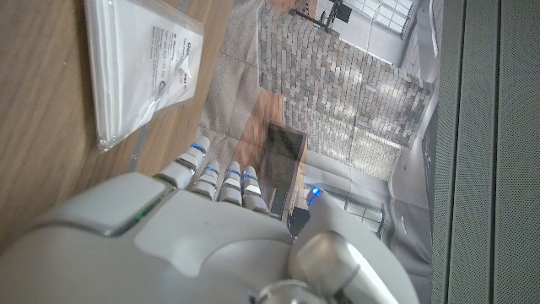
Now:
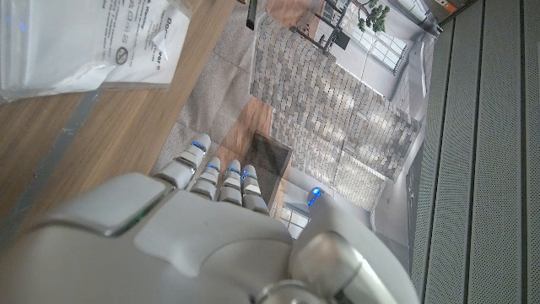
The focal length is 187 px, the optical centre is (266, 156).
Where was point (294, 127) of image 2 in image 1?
[305, 111]
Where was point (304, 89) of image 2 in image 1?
[310, 72]
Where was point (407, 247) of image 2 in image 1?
[427, 210]
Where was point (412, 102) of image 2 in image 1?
[423, 65]
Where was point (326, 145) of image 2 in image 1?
[339, 124]
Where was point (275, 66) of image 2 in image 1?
[280, 54]
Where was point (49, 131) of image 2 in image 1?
[124, 160]
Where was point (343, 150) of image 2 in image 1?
[356, 126]
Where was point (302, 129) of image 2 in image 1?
[313, 112]
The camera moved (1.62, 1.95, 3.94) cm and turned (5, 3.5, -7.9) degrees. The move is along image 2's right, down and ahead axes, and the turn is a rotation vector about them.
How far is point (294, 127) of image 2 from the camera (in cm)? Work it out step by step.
Same point in image 1: (305, 111)
Lens distortion: small
With the camera's turn undone = (305, 111) rotated by (-5, -3.5, 7.9) degrees = (297, 133)
Shift in y = 133 - 127 = 6 px, too small to triangulate
Depth ≈ 57.8 cm
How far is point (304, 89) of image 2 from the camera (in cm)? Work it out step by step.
Same point in image 1: (310, 72)
Lens distortion: small, but non-square pixels can throw off triangulation
Depth ≈ 61.9 cm
